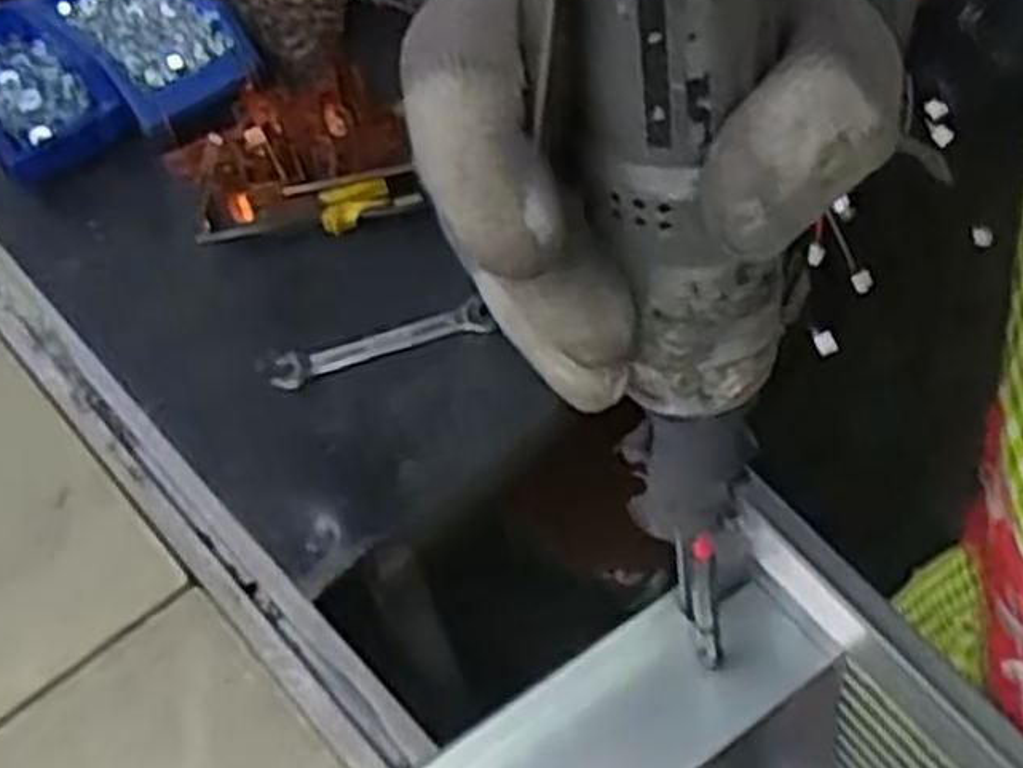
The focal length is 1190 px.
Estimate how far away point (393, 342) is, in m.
0.805
